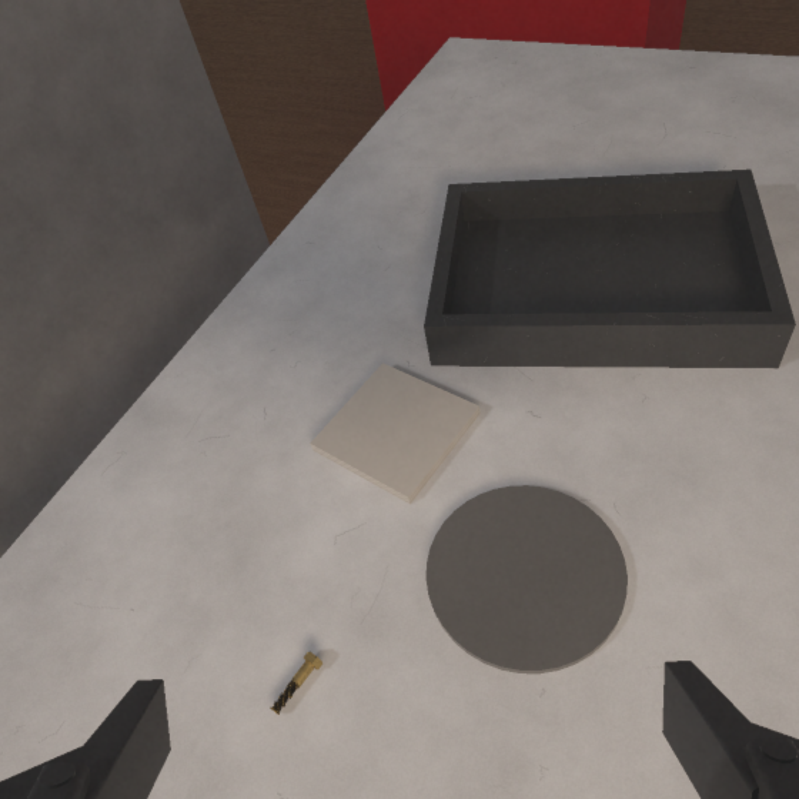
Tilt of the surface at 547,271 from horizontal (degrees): 0
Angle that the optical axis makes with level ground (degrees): 50
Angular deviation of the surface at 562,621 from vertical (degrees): 90
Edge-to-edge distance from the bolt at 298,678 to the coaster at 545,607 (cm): 5.1
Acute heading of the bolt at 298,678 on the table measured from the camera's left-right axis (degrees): 53
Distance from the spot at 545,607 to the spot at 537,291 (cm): 18.8
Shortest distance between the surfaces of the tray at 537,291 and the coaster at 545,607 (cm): 7.8
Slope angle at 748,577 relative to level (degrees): 0
